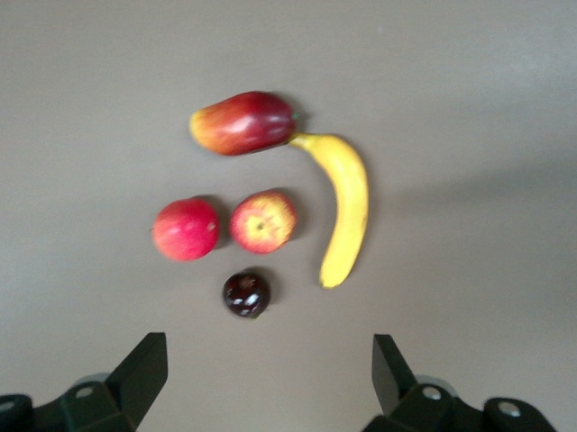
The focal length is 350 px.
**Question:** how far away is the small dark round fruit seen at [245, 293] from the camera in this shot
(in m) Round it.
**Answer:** 0.43 meters.

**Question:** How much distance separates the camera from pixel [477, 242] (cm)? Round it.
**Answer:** 41 centimeters.

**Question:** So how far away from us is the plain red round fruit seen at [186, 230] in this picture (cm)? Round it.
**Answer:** 40 centimeters.

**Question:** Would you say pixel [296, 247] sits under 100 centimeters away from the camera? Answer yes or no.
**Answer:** Yes.

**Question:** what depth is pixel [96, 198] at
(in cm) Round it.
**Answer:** 49 centimeters.

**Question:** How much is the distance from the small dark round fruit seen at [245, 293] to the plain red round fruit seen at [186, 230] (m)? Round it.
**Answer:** 0.11 meters.

